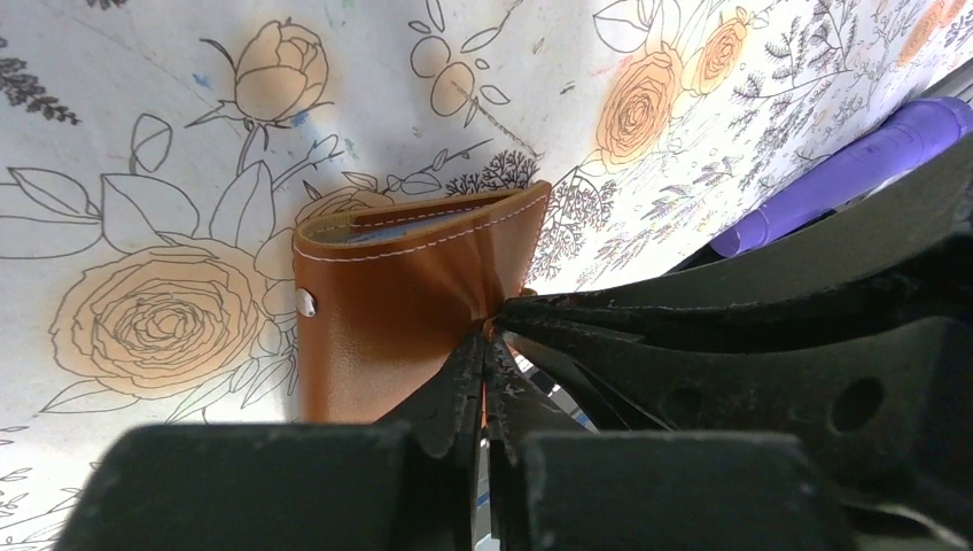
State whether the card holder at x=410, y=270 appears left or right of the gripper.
left
